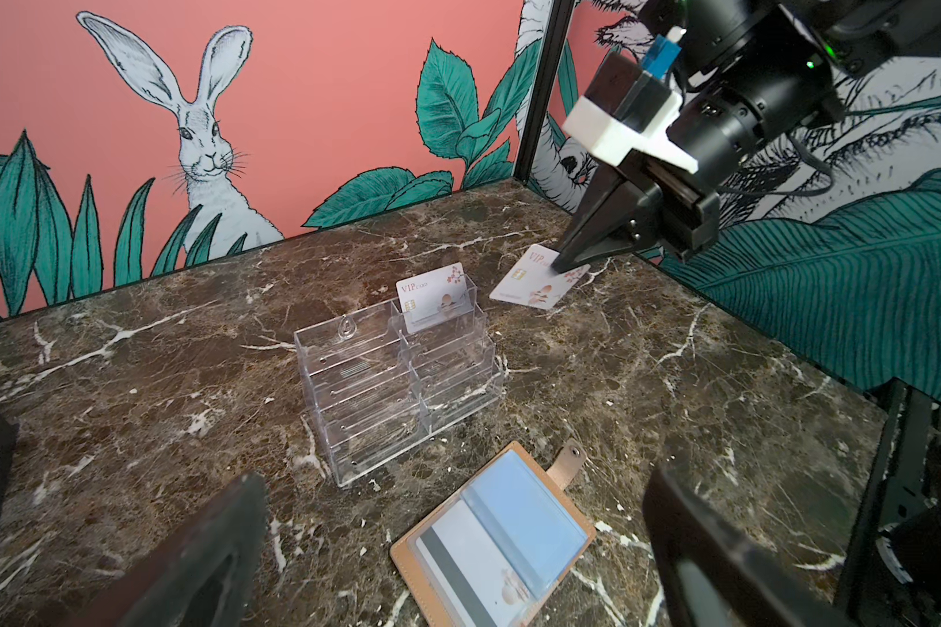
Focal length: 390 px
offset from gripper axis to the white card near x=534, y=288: right 2.9 inches and down 2.6 inches
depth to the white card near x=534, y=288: 12.4 inches
